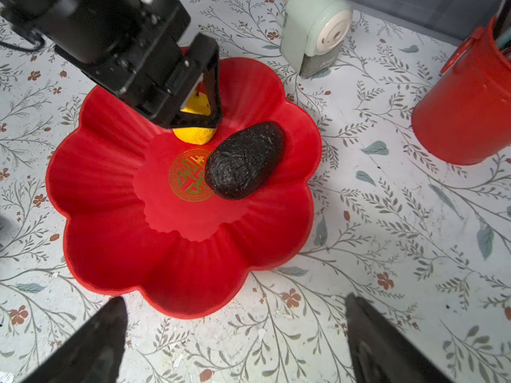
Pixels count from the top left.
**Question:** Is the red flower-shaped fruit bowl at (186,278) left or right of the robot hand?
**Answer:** left

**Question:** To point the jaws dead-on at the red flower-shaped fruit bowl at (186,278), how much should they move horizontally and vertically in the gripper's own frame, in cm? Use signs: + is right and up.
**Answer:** [-4, -10]

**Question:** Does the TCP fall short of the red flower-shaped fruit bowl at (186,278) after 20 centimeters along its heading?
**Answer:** no

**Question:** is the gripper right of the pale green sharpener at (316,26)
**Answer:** no

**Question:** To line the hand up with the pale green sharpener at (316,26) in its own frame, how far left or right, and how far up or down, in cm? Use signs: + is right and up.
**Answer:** [9, 9]

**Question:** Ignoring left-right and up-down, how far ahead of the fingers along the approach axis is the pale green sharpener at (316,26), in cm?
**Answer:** 25

